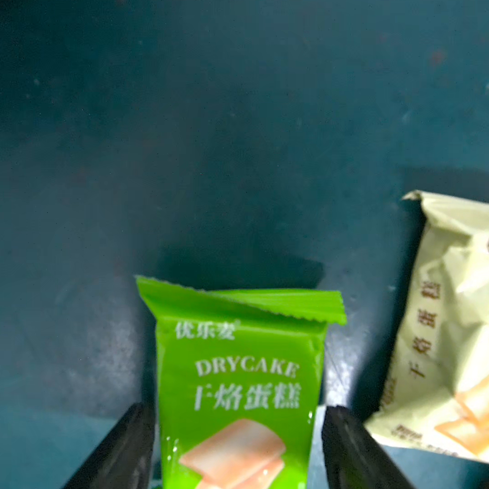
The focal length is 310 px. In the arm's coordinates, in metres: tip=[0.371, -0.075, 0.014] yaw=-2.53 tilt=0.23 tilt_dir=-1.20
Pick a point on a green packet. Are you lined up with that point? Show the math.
Green packet: at (233, 345)
Going straight down, the gripper lands at: (241, 425)
Error right in the picture ~ -0.003 m
Error up in the picture ~ 0.033 m
Picture right, in the arm's axes = (cos(yaw), sin(yaw)) = (cos(-2.53), sin(-2.53)) = (-0.819, -0.574)
Picture up, in the arm's axes = (-sin(yaw), cos(yaw)) = (0.574, -0.819)
Move = error right * picture right + error up * picture up = -0.003 * (-0.819, -0.574) + 0.033 * (0.574, -0.819) = (0.021, -0.025) m
Goal = tip + move = (0.371, -0.075) + (0.021, -0.025) = (0.392, -0.100) m
Length of the move = sqrt(0.021**2 + (-0.025)**2) = 0.033 m
Lined up (within 0.02 m)? 0.033 >= 0.02, so no
